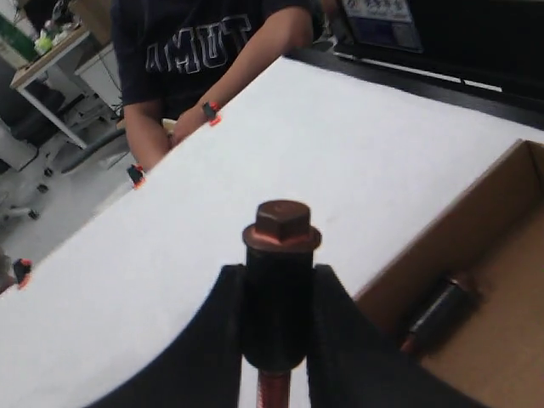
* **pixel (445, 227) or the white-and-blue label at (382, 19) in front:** pixel (445, 227)
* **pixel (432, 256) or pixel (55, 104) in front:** pixel (432, 256)
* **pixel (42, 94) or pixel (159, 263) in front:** pixel (159, 263)
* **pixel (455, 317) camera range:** 23 cm
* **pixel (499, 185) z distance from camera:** 24 cm
